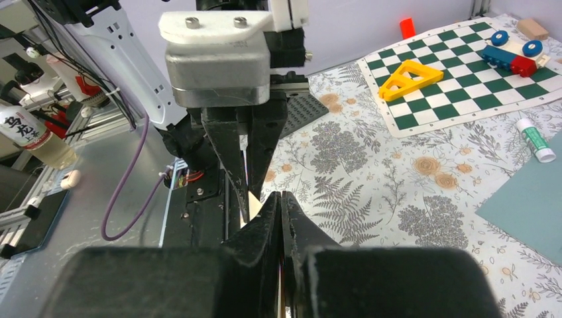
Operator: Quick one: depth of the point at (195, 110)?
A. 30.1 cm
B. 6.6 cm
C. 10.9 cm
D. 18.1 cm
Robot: D
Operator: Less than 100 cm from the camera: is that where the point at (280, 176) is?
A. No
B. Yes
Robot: B
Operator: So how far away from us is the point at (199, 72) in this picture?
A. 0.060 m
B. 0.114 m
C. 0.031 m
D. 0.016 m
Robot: B
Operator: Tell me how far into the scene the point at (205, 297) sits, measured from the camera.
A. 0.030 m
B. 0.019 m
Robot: A
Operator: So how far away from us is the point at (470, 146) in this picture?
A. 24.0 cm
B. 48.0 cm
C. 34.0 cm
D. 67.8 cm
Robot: B
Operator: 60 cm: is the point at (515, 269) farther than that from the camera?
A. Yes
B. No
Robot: B
